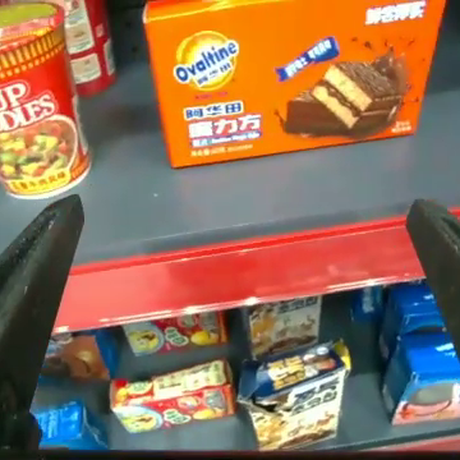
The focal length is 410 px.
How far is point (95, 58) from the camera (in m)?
0.447
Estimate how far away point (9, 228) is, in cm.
29.8
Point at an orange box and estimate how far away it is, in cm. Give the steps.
Position in the image: (295, 77)
Opposite edges: (155, 84), (426, 84)
Size in pixels = 426 - 155 = 271 px
Physical size: about 19.8 cm
Distance from the camera = focal length * physical size / size in pixels = 410 * 19.8 / 271 = 30.0 cm
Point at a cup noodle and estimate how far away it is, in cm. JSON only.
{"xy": [1, 109], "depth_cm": 26.6}
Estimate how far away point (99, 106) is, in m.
0.432
